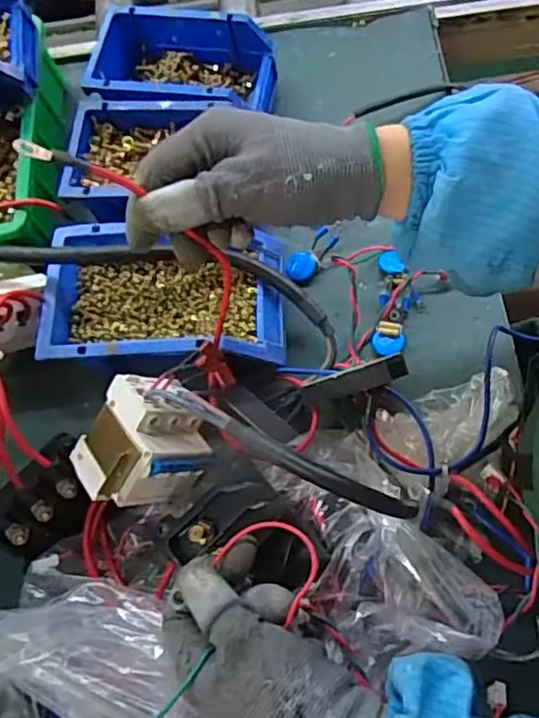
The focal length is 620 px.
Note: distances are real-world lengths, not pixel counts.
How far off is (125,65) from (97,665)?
53.0 cm

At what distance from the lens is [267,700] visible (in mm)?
324

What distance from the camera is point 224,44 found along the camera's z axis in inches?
23.90

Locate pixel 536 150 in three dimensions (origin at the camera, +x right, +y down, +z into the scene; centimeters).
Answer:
(14.7, -11.4, 31.6)

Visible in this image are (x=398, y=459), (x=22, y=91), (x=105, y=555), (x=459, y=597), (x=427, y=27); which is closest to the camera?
(x=459, y=597)

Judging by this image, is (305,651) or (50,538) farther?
(50,538)

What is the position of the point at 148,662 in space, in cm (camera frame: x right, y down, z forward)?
(-6.9, 17.9, 38.9)

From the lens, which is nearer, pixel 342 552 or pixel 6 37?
pixel 342 552

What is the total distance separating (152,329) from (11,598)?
224mm

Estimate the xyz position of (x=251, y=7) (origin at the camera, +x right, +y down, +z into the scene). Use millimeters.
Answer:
(-18, -422, 723)

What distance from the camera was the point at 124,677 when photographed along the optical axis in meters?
0.382

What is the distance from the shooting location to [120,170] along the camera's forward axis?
0.568 metres

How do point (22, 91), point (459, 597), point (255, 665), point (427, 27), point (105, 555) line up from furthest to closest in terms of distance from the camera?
point (427, 27), point (22, 91), point (105, 555), point (459, 597), point (255, 665)

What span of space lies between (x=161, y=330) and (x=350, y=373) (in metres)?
0.162

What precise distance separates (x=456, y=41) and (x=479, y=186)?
473 millimetres

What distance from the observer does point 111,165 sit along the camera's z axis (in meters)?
0.567

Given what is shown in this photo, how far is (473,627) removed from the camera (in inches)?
15.33

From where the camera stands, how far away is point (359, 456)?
0.471m

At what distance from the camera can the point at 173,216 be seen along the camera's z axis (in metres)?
0.326

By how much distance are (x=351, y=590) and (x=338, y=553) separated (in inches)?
0.95

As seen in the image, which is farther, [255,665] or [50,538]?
[50,538]

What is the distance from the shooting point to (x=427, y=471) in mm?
434

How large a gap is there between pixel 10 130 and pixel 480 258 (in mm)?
462
